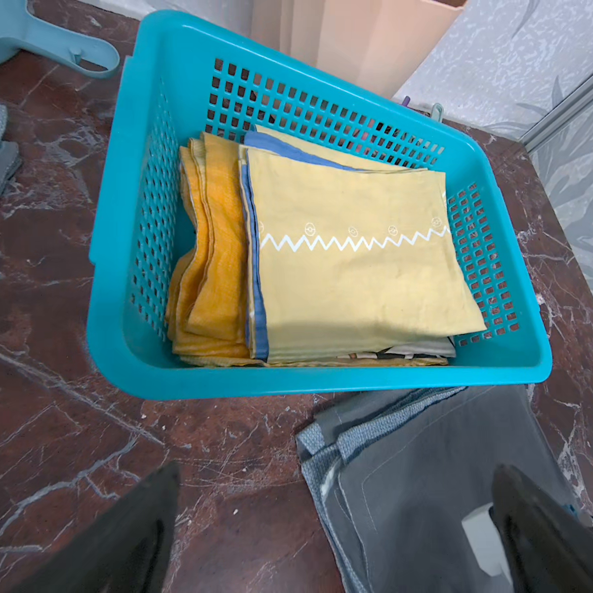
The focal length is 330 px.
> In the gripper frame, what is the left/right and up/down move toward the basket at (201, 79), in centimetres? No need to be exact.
Left by 11 centimetres, up by 11 centimetres
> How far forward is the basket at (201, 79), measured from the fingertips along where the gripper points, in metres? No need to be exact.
0.26 metres
